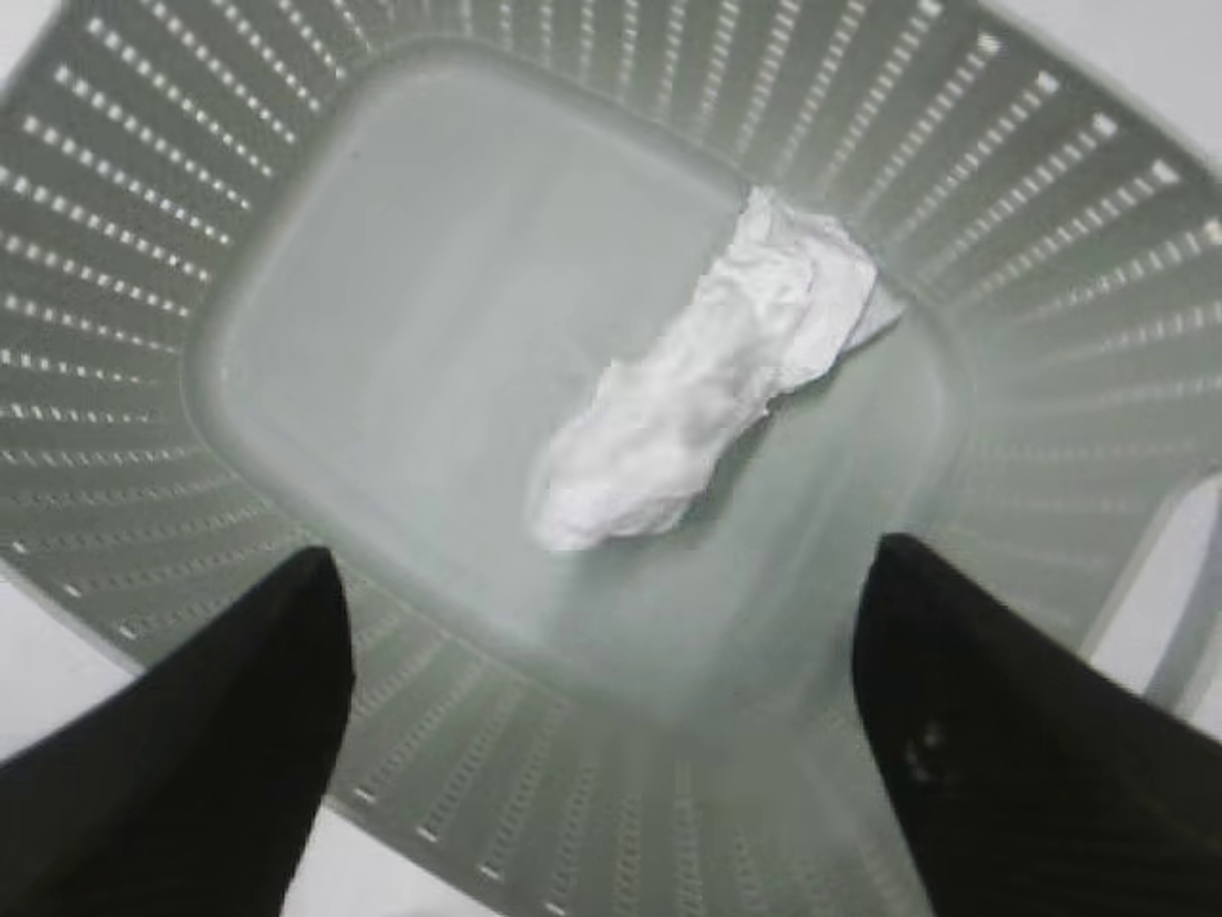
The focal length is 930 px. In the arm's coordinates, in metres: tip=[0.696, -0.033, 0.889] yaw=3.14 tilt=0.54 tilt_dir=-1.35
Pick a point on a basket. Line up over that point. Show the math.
Basket: at (172, 247)
Where the gripper would land: (655, 571)
Error right in the picture ≈ -0.108 m
Error up in the picture ≈ 0.077 m
Picture right, in the arm's axes = (cos(yaw), sin(yaw)) = (cos(3.14), sin(3.14)) = (-1.000, 0.002)
Picture up, in the arm's axes = (-sin(yaw), cos(yaw)) = (-0.002, -1.000)
Move = error right · picture right + error up · picture up = -0.108 · (-1.000, 0.002) + 0.077 · (-0.002, -1.000) = (0.108, -0.077) m
Goal = tip + move = (0.696, -0.033) + (0.108, -0.077) = (0.804, -0.110) m
Length of the move = √(0.108² + (-0.077)²) = 0.133 m
Already lined up (within 0.02 m)? 0.133 ≥ 0.02, so no
